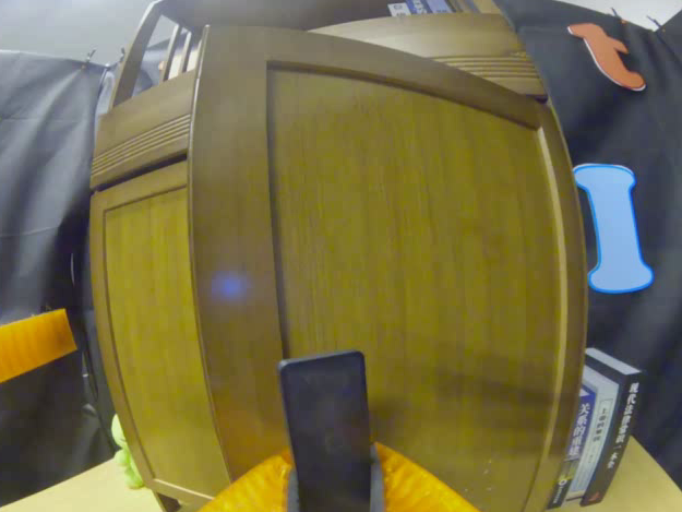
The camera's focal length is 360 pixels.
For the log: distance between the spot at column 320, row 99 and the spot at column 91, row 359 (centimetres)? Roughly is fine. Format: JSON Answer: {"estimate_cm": 84}
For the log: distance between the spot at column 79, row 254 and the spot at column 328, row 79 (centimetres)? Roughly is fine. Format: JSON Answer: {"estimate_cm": 84}
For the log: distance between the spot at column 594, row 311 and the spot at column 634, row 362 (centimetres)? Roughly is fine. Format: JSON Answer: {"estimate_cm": 18}
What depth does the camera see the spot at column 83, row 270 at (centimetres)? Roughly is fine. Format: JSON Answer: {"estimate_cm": 70}
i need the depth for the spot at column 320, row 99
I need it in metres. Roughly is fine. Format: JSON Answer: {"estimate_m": 0.17}
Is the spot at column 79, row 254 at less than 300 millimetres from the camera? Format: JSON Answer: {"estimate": false}
